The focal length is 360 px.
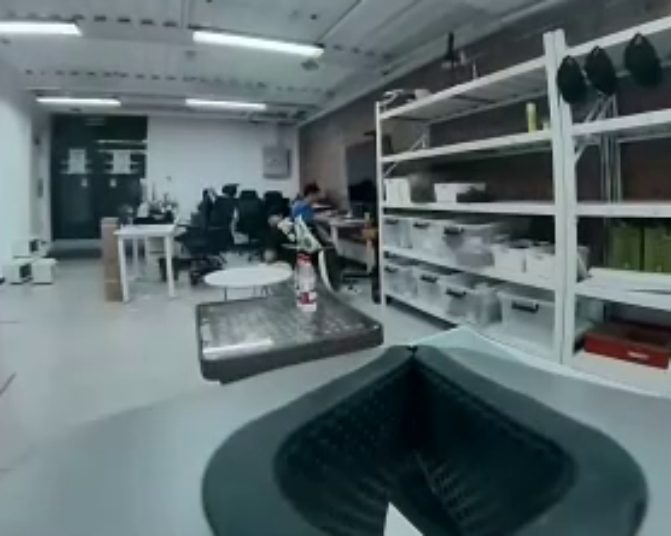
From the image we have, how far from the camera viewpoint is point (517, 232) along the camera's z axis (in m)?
2.399

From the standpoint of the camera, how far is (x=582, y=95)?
1.420 metres

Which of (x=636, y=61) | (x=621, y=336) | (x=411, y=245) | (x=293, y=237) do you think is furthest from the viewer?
(x=293, y=237)

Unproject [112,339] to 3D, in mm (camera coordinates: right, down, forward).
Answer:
(-1857, 651, 2989)

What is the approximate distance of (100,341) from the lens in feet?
9.576

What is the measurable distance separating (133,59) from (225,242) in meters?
2.796

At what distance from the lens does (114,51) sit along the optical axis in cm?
385.1

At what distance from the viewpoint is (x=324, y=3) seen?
2.825m

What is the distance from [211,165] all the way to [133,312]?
10.470 ft

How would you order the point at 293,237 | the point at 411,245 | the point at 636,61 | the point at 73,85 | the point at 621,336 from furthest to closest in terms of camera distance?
the point at 73,85 → the point at 293,237 → the point at 411,245 → the point at 621,336 → the point at 636,61

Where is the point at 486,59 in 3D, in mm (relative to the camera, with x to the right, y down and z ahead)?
(1286, -1795, 2613)

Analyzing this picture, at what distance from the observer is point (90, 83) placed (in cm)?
476.2

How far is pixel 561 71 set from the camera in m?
1.430

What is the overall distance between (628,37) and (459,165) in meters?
1.997

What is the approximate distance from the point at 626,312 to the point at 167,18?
185.63 inches

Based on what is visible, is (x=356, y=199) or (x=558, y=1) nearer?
(x=558, y=1)

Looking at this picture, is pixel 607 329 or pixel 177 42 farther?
pixel 177 42

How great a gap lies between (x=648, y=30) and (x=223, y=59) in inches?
185.71

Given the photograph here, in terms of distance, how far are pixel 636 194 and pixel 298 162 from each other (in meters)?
5.337

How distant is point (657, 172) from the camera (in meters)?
1.580

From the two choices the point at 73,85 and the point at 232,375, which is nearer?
the point at 232,375

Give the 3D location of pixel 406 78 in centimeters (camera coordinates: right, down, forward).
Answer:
(77.1, -215.7, 371.3)

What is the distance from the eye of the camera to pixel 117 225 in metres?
4.018
